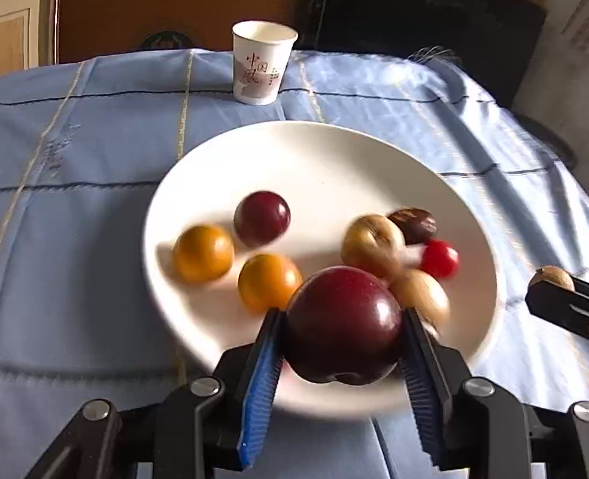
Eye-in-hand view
Of the spot at [379, 296] and the white paper cup @ [263, 64], the more remote from the camera is the white paper cup @ [263, 64].
For the spot at [572, 367] versus the dark red plum @ [343, 321], the deeper object is the spot at [572, 367].
Between the spot at [235, 71] and the white plate @ [203, 169], the lens is nearest to the white plate @ [203, 169].
Relative to the camera, the spot at [472, 385] sits at a depth of 73 millimetres.
The camera is separated from the spot at [83, 168] by 296 millimetres.
The dark red plum @ [343, 321] and the white paper cup @ [263, 64] sit about 341 millimetres from each other.
Between the spot at [139, 130] and the spot at [337, 41], the one closer to the camera is the spot at [139, 130].
